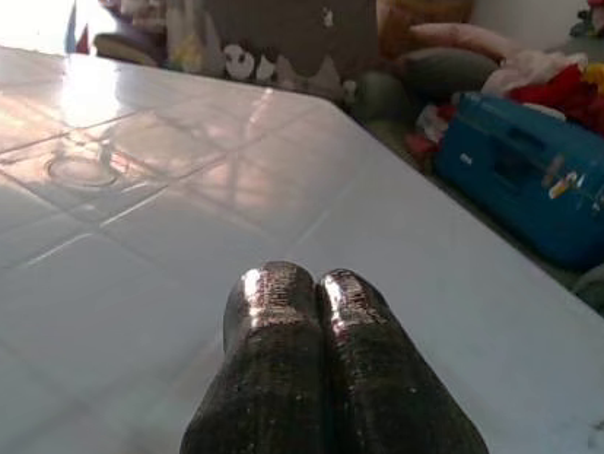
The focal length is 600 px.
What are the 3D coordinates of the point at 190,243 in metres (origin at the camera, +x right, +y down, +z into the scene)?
(-0.070, 0.010, 0.366)

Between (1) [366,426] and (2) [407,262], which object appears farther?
(2) [407,262]

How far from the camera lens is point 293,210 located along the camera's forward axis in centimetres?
45.7

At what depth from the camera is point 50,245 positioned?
0.317 metres

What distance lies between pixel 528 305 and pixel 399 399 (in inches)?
15.30

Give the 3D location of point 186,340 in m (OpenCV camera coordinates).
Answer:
(-0.055, 0.054, 0.276)

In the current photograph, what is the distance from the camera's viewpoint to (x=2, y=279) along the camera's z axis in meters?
0.279

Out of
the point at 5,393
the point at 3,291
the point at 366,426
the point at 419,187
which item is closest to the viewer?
the point at 366,426

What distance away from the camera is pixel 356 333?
2.99 inches

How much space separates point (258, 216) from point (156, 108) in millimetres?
238

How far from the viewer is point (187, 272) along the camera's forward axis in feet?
1.095

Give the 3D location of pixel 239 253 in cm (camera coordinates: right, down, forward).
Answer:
(-3.9, 1.7, 37.2)

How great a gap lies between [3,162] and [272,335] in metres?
0.384

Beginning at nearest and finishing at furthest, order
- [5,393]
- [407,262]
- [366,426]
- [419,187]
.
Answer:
[366,426] < [5,393] < [407,262] < [419,187]

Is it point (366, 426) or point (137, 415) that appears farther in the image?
point (137, 415)

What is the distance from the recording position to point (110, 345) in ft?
0.850

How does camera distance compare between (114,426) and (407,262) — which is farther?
(407,262)

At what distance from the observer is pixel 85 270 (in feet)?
1.005

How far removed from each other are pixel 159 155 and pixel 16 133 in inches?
4.36

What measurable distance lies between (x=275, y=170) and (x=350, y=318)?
455 millimetres

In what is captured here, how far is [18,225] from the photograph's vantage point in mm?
328

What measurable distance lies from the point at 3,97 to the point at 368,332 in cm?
53.1

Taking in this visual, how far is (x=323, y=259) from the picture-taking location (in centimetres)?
39.6
